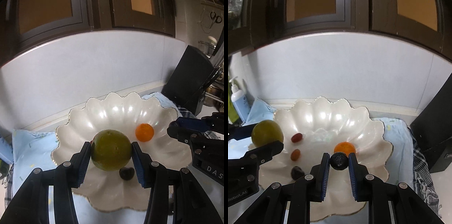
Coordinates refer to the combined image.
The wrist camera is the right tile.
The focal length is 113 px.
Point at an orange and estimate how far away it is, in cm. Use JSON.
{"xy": [344, 147], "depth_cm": 21.3}
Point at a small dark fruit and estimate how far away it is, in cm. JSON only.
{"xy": [339, 161], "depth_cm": 11.2}
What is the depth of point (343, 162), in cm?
11.2
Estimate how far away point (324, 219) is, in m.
0.141
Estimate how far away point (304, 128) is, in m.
0.289
